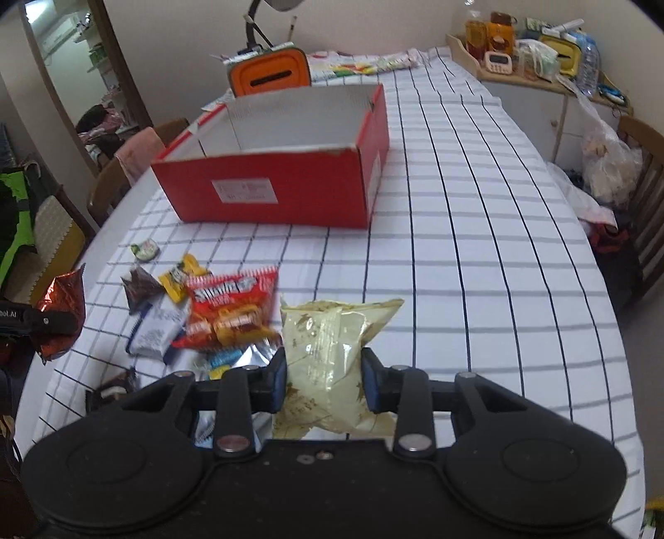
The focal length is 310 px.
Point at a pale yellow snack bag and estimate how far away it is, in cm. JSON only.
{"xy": [332, 353], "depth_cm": 12.8}
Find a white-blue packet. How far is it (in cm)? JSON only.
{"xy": [155, 327], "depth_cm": 28.8}
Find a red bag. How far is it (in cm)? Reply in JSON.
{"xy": [230, 309], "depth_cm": 26.3}
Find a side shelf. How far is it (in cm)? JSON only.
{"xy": [520, 79], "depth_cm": 58.4}
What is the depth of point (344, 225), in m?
0.34
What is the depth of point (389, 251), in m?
0.32
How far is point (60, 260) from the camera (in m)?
1.36
